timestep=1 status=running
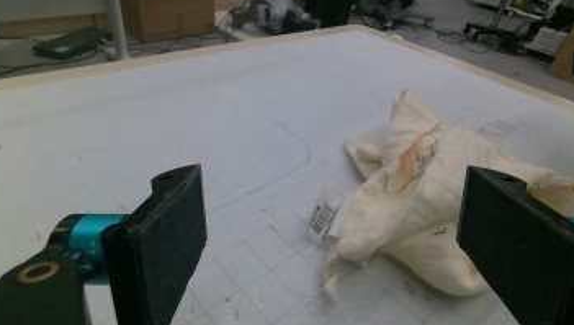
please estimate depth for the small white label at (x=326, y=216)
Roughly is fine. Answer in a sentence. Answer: In this image, the depth of the small white label at (x=326, y=216) is roughly 216 millimeters.
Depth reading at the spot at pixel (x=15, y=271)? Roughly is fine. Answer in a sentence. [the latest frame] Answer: The range from the camera to the spot at pixel (x=15, y=271) is 63 millimeters.
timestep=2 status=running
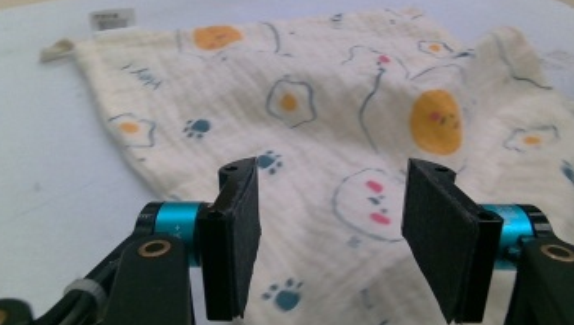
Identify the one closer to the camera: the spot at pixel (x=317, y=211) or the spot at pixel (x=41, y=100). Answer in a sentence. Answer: Measured from the camera, the closer of the spot at pixel (x=317, y=211) and the spot at pixel (x=41, y=100) is the spot at pixel (x=317, y=211).
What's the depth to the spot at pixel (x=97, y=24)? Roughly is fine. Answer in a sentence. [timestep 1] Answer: The spot at pixel (x=97, y=24) lies at roughly 2119 millimeters from the camera.
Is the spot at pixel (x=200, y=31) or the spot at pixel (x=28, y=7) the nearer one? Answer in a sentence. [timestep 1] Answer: Weighing the spot at pixel (x=200, y=31) against the spot at pixel (x=28, y=7) for camera distance, the nearer is the spot at pixel (x=28, y=7).
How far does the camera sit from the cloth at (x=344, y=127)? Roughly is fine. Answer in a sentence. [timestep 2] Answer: In camera coordinates, the cloth at (x=344, y=127) has a depth of 207 millimeters.
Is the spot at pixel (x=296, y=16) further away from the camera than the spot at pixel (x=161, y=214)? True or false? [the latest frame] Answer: true
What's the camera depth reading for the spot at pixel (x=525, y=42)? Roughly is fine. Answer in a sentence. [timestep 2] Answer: The camera sees the spot at pixel (x=525, y=42) at a depth of 248 millimeters.
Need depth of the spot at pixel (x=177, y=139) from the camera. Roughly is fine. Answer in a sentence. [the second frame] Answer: The estimated depth of the spot at pixel (x=177, y=139) from the camera is 203 millimeters.
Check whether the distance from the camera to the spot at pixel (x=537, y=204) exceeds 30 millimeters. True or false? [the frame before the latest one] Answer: true
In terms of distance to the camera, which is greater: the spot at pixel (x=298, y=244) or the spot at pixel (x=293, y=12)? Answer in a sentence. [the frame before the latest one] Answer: Measured from the camera, the farther of the spot at pixel (x=298, y=244) and the spot at pixel (x=293, y=12) is the spot at pixel (x=293, y=12).
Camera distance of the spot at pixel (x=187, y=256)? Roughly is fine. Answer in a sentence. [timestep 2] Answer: In camera coordinates, the spot at pixel (x=187, y=256) has a depth of 67 millimeters.
